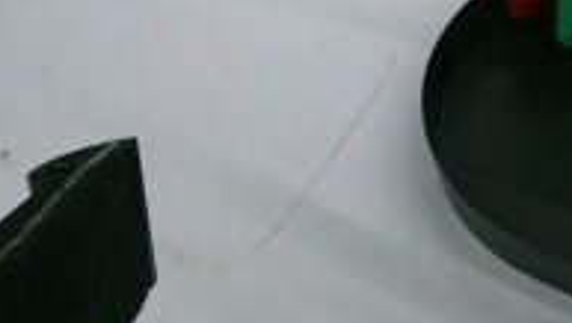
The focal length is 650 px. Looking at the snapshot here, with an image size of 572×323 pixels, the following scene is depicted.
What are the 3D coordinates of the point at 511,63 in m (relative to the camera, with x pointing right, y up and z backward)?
(0.103, 0.045, -0.282)

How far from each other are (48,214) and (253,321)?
19.5 cm

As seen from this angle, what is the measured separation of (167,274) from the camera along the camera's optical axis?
0.286m

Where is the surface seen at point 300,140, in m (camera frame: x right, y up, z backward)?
(0.008, 0.010, -0.300)

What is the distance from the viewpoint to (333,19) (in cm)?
33.8

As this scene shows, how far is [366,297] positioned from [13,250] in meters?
0.194

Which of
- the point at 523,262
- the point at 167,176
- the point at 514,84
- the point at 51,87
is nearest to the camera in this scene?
the point at 523,262

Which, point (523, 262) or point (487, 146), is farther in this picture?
point (487, 146)

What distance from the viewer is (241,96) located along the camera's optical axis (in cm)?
32.9

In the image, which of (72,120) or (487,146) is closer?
(487,146)

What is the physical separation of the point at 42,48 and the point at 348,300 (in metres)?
0.259

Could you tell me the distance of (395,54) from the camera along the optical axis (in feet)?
1.016

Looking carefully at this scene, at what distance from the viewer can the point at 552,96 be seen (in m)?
0.266

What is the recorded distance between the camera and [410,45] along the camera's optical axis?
0.310 m

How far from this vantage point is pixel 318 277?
10.25 inches

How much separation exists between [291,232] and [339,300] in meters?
0.038

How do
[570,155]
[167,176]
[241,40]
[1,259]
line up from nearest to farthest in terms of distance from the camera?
[1,259] → [570,155] → [167,176] → [241,40]

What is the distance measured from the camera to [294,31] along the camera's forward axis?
34.3 centimetres

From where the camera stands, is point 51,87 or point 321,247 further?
point 51,87

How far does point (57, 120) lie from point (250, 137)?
11.7cm

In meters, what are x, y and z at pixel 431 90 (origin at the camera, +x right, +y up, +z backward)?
(0.061, 0.030, -0.265)

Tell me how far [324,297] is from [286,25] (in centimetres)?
15.7

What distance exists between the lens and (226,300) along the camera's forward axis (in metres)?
0.269
